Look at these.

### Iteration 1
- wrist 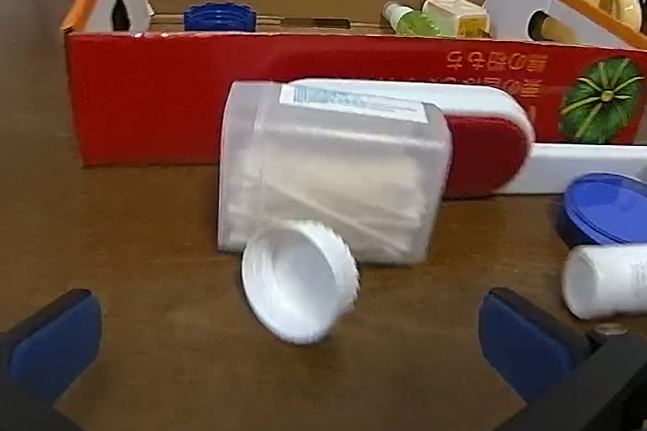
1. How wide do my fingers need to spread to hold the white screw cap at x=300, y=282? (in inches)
1.7 inches.
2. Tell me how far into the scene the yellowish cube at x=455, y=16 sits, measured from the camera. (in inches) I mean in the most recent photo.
18.6 inches.

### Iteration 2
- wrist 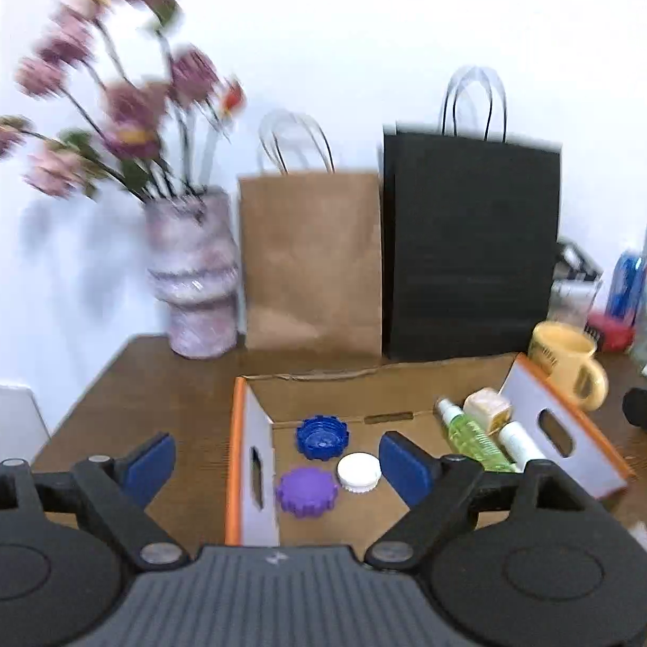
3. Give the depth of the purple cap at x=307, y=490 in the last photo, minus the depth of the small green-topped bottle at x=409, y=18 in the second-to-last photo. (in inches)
-5.3 inches.
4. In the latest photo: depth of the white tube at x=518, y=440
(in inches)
13.5 inches.
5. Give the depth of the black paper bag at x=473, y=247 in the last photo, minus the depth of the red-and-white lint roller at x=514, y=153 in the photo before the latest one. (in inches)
7.7 inches.
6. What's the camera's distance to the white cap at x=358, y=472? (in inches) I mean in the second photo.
13.6 inches.
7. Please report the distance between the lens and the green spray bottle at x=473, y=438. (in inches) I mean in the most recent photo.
13.8 inches.
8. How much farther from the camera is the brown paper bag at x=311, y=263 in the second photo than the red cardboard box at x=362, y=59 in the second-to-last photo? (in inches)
10.5 inches.
